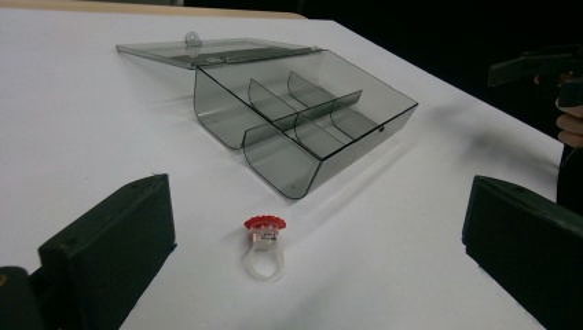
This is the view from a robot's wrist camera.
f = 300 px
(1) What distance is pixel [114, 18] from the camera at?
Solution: About 13.6 inches from the camera.
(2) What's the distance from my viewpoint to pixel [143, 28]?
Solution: About 13.8 inches from the camera.
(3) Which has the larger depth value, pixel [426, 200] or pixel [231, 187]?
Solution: Pixel [426, 200] lies farther out.
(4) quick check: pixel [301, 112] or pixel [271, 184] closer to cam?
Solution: It looks like pixel [271, 184] is nearer.
